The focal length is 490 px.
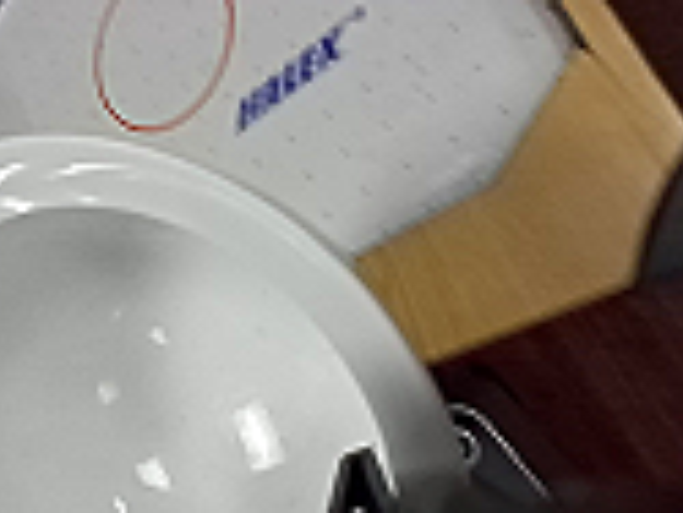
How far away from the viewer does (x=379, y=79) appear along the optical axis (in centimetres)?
26.0

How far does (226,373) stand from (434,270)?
10.9 centimetres

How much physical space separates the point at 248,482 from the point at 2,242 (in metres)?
0.11

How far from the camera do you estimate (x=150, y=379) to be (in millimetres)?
182

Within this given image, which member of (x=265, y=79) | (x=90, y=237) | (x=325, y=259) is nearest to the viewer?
(x=325, y=259)

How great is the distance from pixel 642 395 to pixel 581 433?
121mm

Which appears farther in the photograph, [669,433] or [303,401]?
[669,433]

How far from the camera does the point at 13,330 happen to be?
0.547ft

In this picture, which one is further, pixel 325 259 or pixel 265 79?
pixel 265 79

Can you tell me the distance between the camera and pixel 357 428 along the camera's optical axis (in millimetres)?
146

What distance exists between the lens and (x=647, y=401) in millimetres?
864

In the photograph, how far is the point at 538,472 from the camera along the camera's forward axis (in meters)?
0.71

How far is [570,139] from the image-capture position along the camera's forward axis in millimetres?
207

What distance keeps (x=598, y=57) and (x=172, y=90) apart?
241mm

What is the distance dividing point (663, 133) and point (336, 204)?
5.81 inches

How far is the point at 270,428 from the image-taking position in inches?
6.63

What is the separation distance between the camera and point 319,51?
0.28m

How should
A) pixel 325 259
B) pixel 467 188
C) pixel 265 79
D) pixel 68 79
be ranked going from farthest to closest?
1. pixel 68 79
2. pixel 265 79
3. pixel 467 188
4. pixel 325 259

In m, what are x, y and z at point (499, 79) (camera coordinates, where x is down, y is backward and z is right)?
(-0.083, -0.233, 0.074)

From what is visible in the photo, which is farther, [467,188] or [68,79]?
[68,79]

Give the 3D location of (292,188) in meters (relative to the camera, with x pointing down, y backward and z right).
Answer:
(-0.039, -0.280, -0.028)

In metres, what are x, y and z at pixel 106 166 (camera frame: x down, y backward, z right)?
(-0.025, -0.135, -0.065)

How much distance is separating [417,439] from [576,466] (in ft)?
3.09
